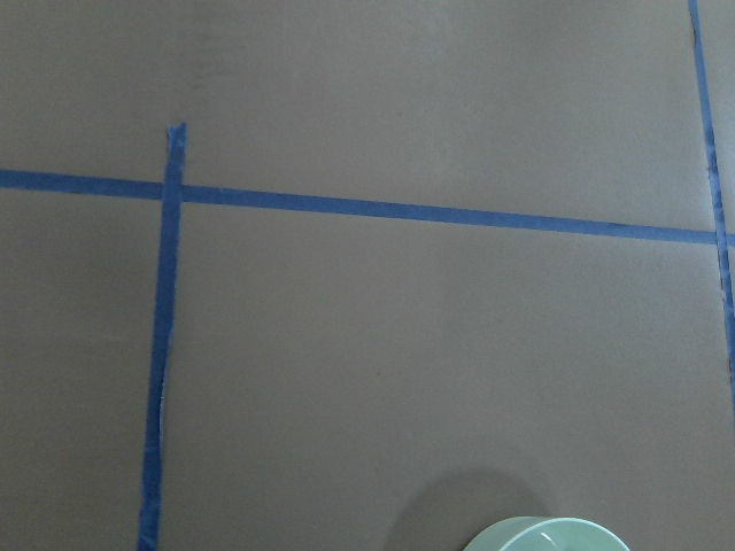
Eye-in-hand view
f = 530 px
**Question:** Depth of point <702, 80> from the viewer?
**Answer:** about 42.8 centimetres

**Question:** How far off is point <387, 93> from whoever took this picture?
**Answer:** about 34.1 centimetres

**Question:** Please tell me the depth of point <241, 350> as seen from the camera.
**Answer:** about 29.1 centimetres

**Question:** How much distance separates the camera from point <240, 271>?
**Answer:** about 29.7 centimetres

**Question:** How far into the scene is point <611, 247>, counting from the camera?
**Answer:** about 37.6 centimetres

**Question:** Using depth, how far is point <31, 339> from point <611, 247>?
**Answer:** about 36.0 centimetres

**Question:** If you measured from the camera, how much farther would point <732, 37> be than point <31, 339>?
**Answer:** about 18.5 centimetres

